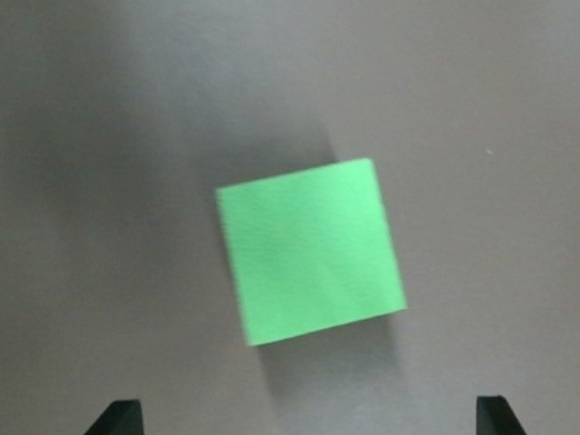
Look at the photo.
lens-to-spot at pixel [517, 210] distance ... 27.7 cm.
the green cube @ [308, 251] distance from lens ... 21.5 cm.
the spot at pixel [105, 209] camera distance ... 27.6 cm.
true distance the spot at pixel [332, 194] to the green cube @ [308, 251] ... 2.4 cm.
